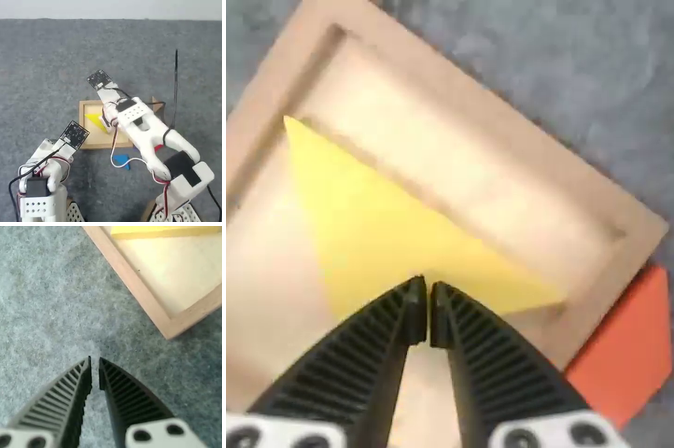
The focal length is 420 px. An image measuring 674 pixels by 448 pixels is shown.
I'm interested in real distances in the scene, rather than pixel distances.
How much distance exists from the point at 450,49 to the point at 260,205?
77mm

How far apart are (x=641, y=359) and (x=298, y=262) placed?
4.40 inches

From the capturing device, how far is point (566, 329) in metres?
0.13

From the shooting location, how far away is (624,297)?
0.446 feet

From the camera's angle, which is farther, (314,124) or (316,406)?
(314,124)

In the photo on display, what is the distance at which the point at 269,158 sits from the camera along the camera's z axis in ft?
0.43

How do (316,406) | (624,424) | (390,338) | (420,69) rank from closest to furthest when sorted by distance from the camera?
(316,406) → (390,338) → (420,69) → (624,424)

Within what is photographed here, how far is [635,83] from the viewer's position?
0.435 feet

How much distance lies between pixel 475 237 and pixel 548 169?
0.100 feet

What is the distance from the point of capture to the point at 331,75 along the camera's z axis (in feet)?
0.42

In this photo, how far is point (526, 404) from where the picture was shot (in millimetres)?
83

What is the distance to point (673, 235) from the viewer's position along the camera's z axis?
0.453 ft

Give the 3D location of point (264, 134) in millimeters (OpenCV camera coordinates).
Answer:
(-56, -27, 127)

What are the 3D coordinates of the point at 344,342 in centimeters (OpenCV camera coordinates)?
(-2.4, 2.7, 9.7)

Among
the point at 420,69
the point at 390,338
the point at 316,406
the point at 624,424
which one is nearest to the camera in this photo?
the point at 316,406

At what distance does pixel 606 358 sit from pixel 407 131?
0.09m

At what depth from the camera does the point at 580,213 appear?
134mm

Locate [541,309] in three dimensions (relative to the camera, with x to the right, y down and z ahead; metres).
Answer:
(0.029, 0.027, 0.136)

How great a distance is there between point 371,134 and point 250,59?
4.4 cm

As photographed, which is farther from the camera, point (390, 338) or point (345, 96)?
point (345, 96)

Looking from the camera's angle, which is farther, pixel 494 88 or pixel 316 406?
pixel 494 88

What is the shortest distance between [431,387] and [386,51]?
10.5 cm

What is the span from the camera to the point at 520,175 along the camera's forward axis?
5.20 inches
